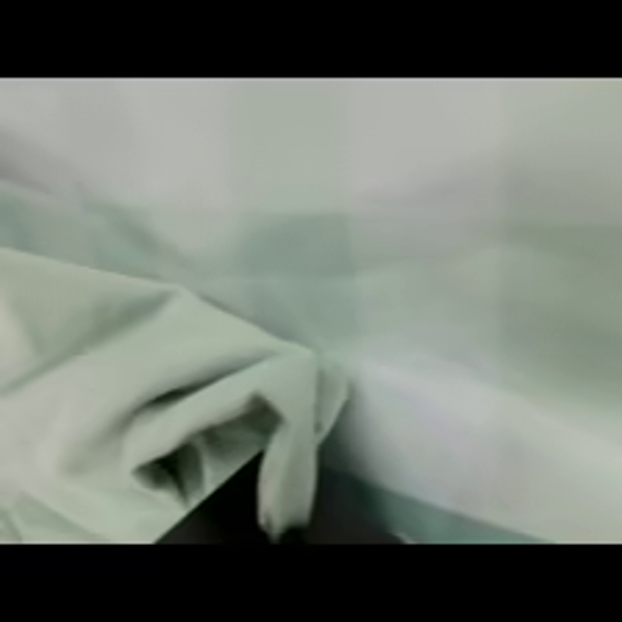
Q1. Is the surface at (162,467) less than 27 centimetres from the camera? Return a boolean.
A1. True

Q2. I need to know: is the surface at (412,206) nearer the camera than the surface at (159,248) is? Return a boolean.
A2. True

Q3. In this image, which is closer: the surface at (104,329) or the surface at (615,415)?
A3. The surface at (615,415)

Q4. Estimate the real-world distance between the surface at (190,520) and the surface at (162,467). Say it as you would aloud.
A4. Seven centimetres

